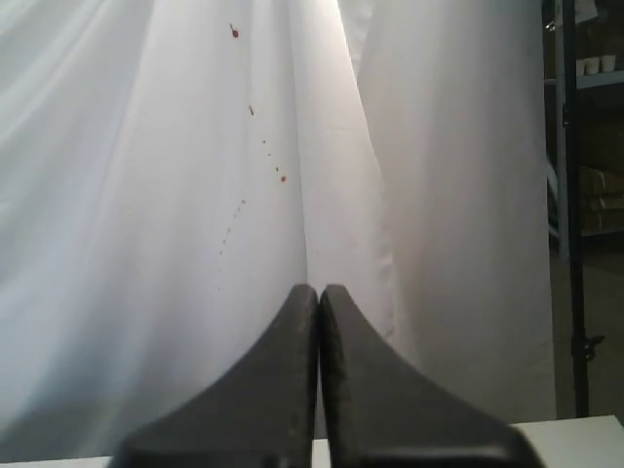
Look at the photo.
Farther one, the surface at 487,331 or the surface at 306,67?
The surface at 487,331.
What's the range from the camera to the surface at 33,37?
Around 26.6 inches.
Distance of the surface at 219,73 from camera < 56 inches?
Yes.
Tell me the distance from the viewpoint to the surface at 56,276.
Around 30.0 inches.
depth of the surface at 57,101
Around 27.6 inches.
